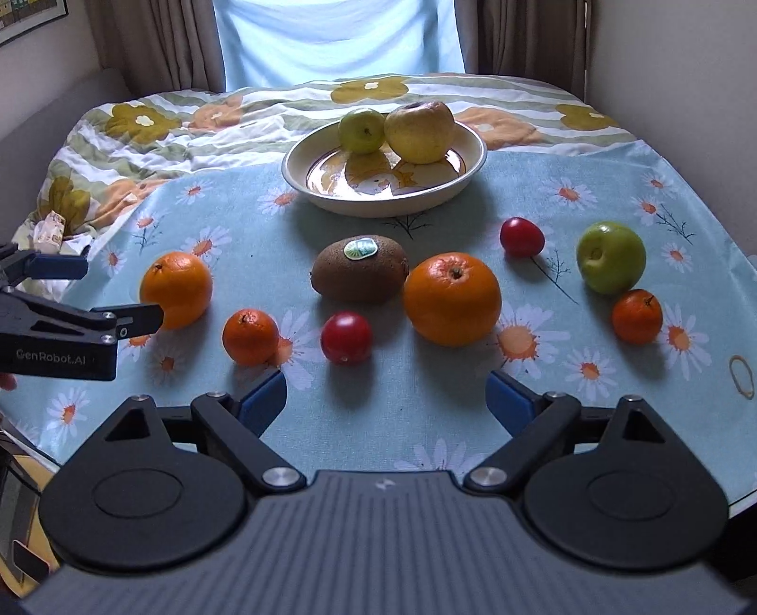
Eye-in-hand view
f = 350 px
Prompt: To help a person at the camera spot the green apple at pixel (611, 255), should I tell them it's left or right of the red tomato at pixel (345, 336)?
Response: right

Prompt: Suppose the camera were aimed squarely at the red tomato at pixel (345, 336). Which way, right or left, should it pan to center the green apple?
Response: right

